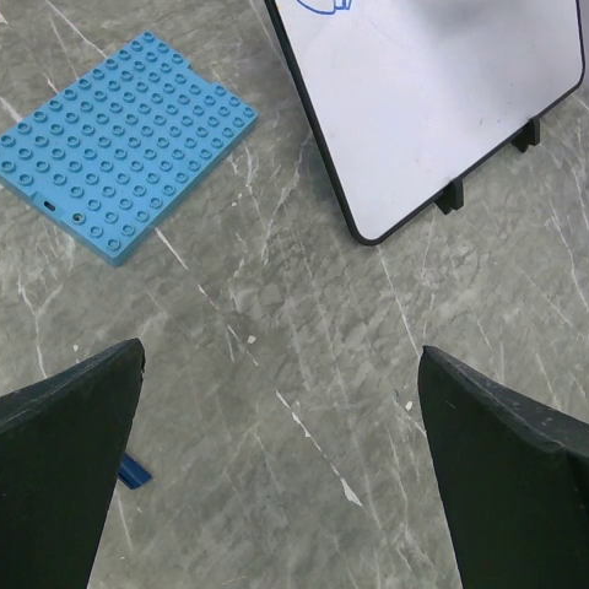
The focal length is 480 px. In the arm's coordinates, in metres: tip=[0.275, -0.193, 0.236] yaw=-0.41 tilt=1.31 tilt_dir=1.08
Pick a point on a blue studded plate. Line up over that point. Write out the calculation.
Blue studded plate: pixel (113, 152)
Where the gripper would land: (203, 440)
Gap right in the image ≈ -0.094 m
Gap up in the image ≈ 0.210 m
Image right, in the arm's axes = (cos(yaw), sin(yaw)) = (cos(-0.41), sin(-0.41)) = (0.917, -0.399)
Image up, in the arm's axes = (-sin(yaw), cos(yaw)) = (0.399, 0.917)
Move = gap right × image right + gap up × image up = -0.094 × (0.917, -0.399) + 0.210 × (0.399, 0.917) = (-0.002, 0.230) m
New position = tip + move = (0.275, -0.193) + (-0.002, 0.230) = (0.273, 0.037) m
Distance to move = √((-0.002)² + 0.230²) = 0.230 m
Already lined up (within 0.02 m)? 0.230 ≥ 0.02, so no
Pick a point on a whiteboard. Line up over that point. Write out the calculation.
Whiteboard: pixel (416, 86)
Where the gripper would land: (203, 440)
Gap right in the image ≈ 0.146 m
Gap up in the image ≈ 0.292 m
Image right, in the arm's axes = (cos(yaw), sin(yaw)) = (cos(-0.41), sin(-0.41)) = (0.917, -0.399)
Image up, in the arm's axes = (-sin(yaw), cos(yaw)) = (0.399, 0.917)
Move = gap right × image right + gap up × image up = 0.146 × (0.917, -0.399) + 0.292 × (0.399, 0.917) = (0.250, 0.210) m
New position = tip + move = (0.275, -0.193) + (0.250, 0.210) = (0.525, 0.017) m
Distance to move = √(0.250² + 0.210²) = 0.326 m
Already lined up (within 0.02 m)? 0.326 ≥ 0.02, so no
